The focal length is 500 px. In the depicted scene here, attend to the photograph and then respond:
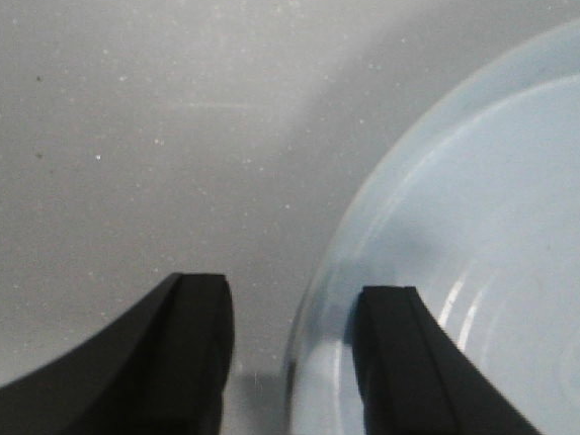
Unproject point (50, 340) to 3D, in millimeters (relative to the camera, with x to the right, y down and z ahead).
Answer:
(-62, 32, 131)

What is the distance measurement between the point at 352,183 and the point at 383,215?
1.2 centimetres

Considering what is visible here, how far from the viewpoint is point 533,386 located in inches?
5.70

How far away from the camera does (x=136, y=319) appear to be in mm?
95

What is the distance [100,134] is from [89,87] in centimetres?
1.1

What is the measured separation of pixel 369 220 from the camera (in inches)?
5.15

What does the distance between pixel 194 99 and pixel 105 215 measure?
3.7cm

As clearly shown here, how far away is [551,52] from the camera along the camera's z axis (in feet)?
0.417

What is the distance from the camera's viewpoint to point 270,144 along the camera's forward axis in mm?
129

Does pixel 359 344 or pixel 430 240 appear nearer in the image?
pixel 359 344

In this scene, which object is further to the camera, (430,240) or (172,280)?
(430,240)

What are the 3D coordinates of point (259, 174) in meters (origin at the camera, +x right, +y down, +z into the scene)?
(-0.008, -0.011, 0.130)

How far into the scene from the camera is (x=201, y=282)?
112 mm

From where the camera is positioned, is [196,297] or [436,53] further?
[436,53]

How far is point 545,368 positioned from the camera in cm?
14.4

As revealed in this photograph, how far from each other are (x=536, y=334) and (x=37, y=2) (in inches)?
6.18

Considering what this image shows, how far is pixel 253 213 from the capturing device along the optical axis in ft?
0.431

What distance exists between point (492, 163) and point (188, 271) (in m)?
0.085

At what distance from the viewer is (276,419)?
141 millimetres

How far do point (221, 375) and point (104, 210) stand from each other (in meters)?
0.055

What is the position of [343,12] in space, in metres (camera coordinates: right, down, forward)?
(0.014, -0.052, 0.125)
